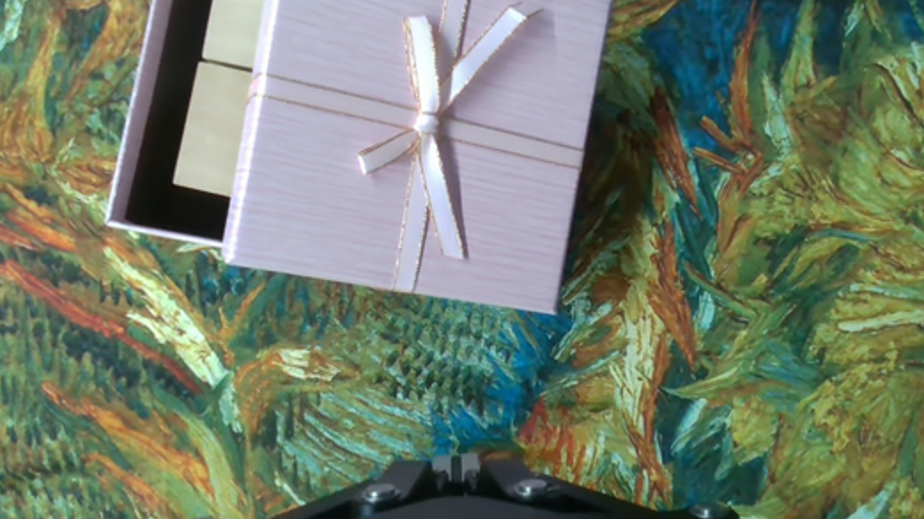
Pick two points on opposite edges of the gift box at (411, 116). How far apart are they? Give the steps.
Actual span ~ 20.3 cm
Edge pixels: (140, 68), (581, 147)
Span in the image = sqrt((581 - 140)**2 + (147 - 68)**2) = 448 px
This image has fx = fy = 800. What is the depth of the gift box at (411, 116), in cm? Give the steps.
Depth = focal length * actual span / span in the image = 800 * 20.3 / 448 = 36.2 cm
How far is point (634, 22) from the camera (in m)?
0.429
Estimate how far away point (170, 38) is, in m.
0.371
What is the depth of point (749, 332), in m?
0.425
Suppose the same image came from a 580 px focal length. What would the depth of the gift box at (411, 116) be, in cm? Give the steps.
Depth = focal length * actual span / span in the image = 580 * 20.3 / 448 = 26.3 cm
